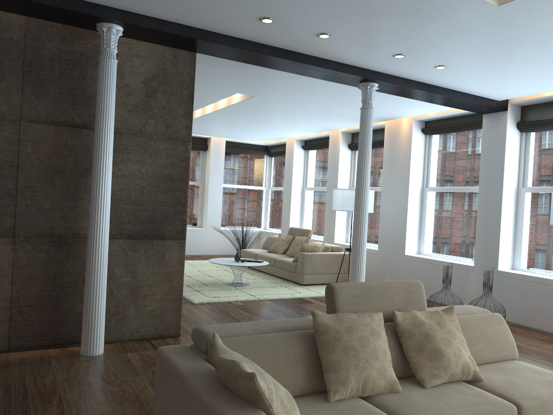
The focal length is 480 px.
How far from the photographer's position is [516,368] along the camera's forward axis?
10.7ft

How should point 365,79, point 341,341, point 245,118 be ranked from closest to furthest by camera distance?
point 341,341
point 365,79
point 245,118

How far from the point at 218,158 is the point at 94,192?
8184mm

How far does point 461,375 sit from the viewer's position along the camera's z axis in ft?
9.62

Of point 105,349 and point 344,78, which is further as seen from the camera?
point 344,78

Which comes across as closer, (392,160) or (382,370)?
(382,370)

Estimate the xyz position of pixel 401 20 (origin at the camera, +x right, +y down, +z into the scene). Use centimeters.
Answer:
(104, -155, 398)

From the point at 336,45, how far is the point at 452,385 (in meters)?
3.24

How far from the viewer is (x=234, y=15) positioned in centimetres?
407

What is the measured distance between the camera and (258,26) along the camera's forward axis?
429cm

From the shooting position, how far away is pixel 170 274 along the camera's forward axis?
4.82 metres

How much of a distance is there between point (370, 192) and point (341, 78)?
277cm

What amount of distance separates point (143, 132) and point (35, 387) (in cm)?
239

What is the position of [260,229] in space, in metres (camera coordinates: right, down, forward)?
(-0.44, 0.61, 13.31)

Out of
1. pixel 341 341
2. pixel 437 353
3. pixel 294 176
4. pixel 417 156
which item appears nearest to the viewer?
pixel 341 341

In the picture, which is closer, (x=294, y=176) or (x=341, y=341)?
(x=341, y=341)

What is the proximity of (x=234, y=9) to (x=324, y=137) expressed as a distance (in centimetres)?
718

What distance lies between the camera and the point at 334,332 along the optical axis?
269 centimetres

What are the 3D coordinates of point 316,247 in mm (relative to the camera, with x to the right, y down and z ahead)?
(715, 705, 8511)

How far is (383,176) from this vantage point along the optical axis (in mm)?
8790

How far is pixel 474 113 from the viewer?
7420 mm

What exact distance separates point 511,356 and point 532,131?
4.24 m

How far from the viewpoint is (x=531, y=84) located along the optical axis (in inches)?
222
